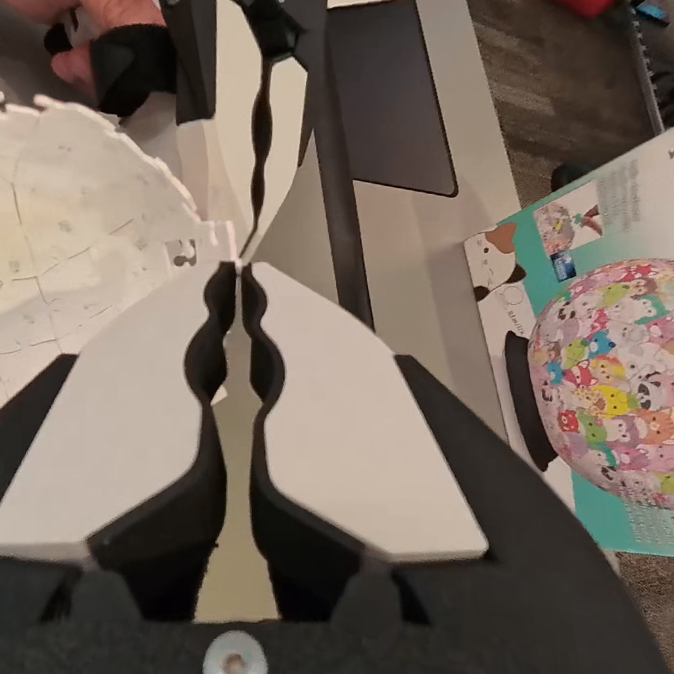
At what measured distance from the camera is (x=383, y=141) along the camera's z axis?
0.36 meters

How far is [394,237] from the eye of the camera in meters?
0.34

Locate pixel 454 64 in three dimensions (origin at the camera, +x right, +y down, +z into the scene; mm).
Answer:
(88, -223, 431)

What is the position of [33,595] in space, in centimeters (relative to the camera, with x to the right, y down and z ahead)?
(-3.5, 2.9, 5.4)

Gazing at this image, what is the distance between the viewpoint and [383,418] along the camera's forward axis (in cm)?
8.6

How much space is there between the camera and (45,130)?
0.14 metres

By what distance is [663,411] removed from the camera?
278mm

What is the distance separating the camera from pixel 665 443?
0.28m

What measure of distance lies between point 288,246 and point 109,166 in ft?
0.48

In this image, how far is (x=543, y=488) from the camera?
79mm

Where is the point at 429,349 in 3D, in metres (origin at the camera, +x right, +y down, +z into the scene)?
(0.050, 0.005, 0.331)

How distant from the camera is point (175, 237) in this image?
0.16 meters

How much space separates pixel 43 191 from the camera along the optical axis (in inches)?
6.09
